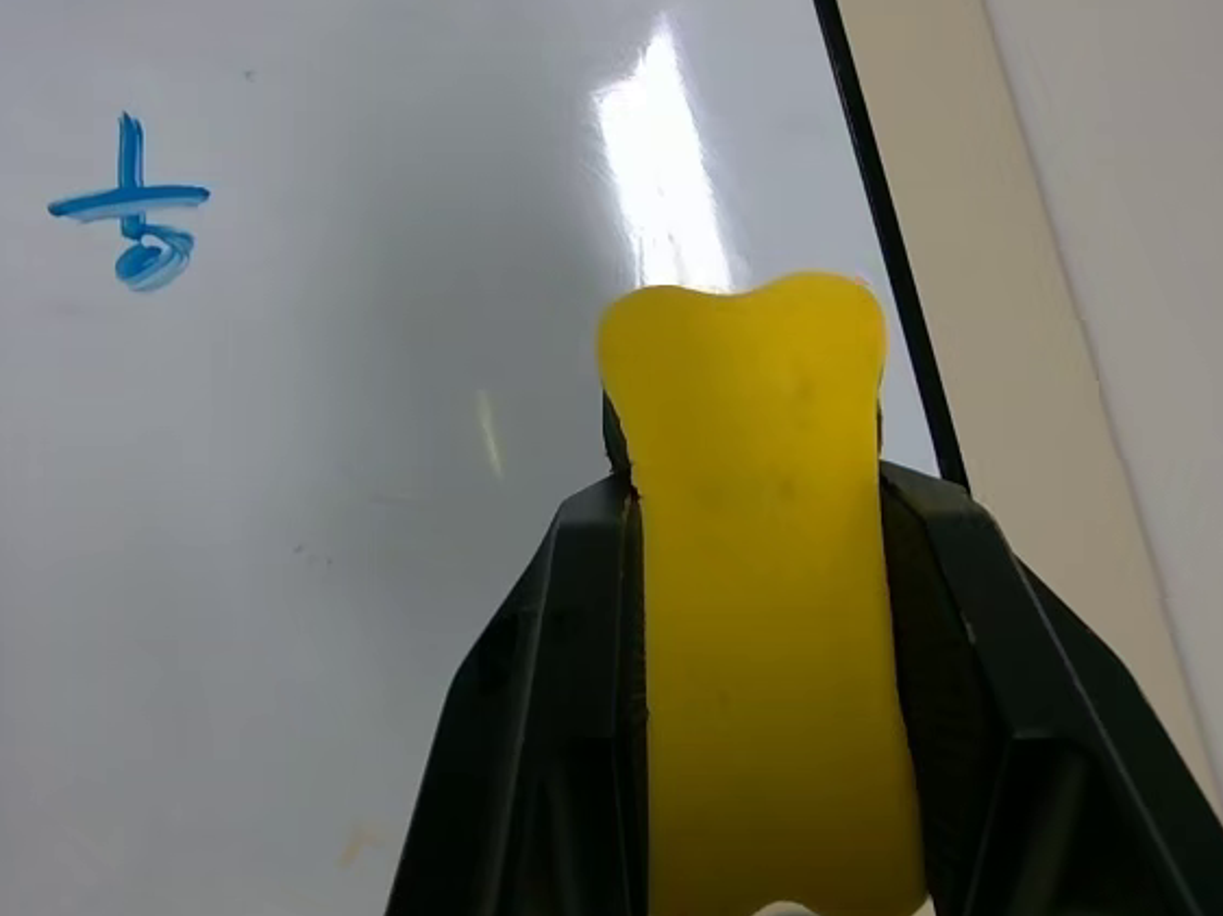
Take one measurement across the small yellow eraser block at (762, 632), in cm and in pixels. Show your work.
Physical span: about 5.8 cm
Endpoints: (738, 294), (781, 900)
Apparent span = sqrt((781 - 738)^2 + (900 - 294)^2) = 608 px
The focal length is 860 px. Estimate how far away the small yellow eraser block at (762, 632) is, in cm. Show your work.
Distance from the camera = focal length * physical span / apparent span = 860 * 5.8 / 608 = 8.2 cm
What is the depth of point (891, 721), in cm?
7.9
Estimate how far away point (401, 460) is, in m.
0.157
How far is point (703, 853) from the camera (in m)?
0.075
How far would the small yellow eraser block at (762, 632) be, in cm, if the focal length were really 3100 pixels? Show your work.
Distance from the camera = focal length * physical span / apparent span = 3100 * 5.8 / 608 = 29.6 cm
